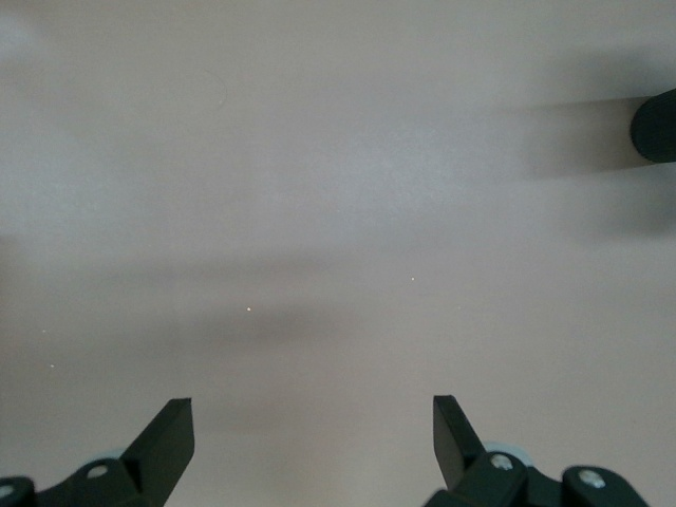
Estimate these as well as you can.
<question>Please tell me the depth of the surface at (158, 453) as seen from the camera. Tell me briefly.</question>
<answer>Estimated at 12.1 centimeters.</answer>
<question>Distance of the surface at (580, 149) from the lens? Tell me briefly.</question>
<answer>About 58.1 centimeters from the camera.</answer>
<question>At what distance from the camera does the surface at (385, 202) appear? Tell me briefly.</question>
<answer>Roughly 58.9 centimeters from the viewpoint.</answer>
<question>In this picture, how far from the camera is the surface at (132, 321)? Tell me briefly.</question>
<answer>Looks like 60.7 centimeters.</answer>
